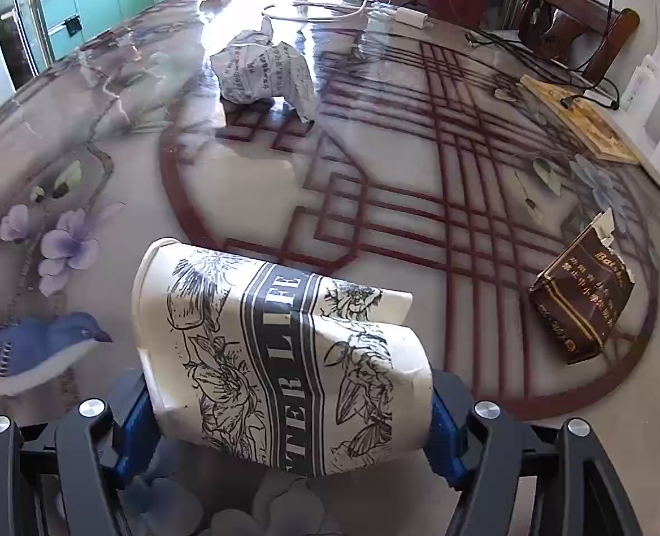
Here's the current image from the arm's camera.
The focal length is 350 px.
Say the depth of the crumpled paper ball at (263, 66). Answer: 0.184 m.
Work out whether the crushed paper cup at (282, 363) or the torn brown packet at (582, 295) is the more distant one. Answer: The torn brown packet.
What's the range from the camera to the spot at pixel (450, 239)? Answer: 0.174 m.
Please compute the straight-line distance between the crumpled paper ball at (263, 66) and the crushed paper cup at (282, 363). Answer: 0.181 m.
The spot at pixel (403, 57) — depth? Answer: 0.318 m.
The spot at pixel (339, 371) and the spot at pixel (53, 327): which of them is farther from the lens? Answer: The spot at pixel (53, 327).
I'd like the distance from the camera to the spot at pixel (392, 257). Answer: 0.162 m.
